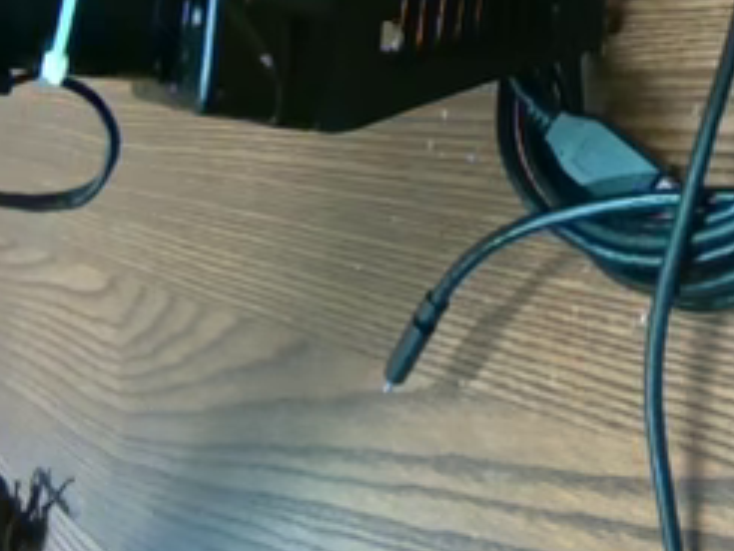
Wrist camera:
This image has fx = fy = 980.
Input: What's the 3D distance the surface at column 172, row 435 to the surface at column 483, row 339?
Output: About 0.198m
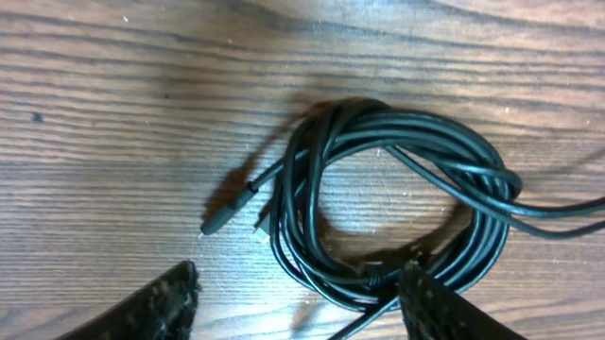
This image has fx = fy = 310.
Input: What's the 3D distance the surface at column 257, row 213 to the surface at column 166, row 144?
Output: About 0.052m
